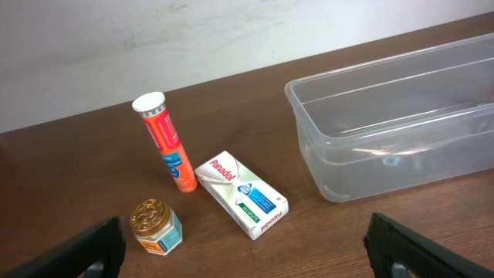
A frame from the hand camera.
Splitting the image down the middle and listing items per half, on which half's list, right or left, does the slim orange tube located at <148, 104> appear?
Answer:
Left
When handing tools across in bottom-to-top image order, which of the little gold-lidded jar located at <155, 223> or the slim orange tube located at <148, 104> passes over last?
Answer:
The slim orange tube
If a gradient fades the image to black at its bottom edge, which of the slim orange tube located at <148, 104> or the little gold-lidded jar located at <155, 223> would be dimmed more?
Answer:
The little gold-lidded jar
